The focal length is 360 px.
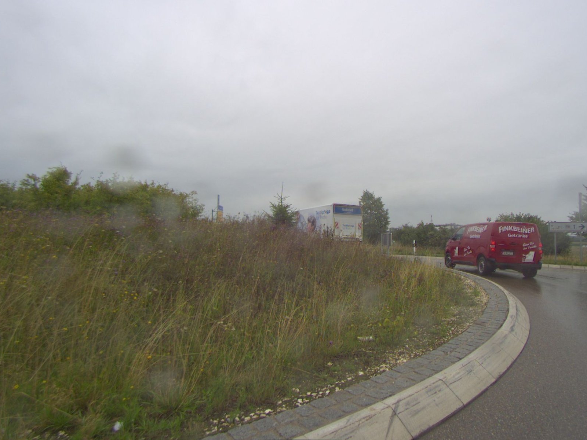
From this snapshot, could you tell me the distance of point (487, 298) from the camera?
705 centimetres

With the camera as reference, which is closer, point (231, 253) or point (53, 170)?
point (231, 253)

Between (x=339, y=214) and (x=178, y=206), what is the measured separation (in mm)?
14171

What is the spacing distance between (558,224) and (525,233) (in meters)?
9.92

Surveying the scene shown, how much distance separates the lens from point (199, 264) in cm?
642

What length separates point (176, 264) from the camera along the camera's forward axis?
19.7 feet

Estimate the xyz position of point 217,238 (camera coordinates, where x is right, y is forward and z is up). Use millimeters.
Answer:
(-1451, 6952, -335)

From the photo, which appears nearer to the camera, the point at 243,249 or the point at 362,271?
the point at 243,249

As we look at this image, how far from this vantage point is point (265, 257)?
7.83 meters

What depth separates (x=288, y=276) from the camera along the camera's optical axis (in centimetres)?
716

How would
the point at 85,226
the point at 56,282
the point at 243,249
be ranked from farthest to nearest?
1. the point at 243,249
2. the point at 85,226
3. the point at 56,282

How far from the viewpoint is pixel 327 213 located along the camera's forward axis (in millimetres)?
25393

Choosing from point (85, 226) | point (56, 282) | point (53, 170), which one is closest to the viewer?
point (56, 282)

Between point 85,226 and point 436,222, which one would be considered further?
point 436,222

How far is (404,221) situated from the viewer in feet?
134

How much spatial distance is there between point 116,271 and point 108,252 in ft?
2.79

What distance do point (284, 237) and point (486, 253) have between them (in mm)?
7602

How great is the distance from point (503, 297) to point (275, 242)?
495 cm

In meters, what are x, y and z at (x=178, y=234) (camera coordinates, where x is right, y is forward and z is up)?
(-2.28, 7.21, -0.28)

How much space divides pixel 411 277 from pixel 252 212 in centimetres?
553

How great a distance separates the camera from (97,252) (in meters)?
6.12

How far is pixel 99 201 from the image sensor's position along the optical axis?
1050 cm

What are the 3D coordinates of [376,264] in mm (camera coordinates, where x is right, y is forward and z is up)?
(2289, 9875, -1184)
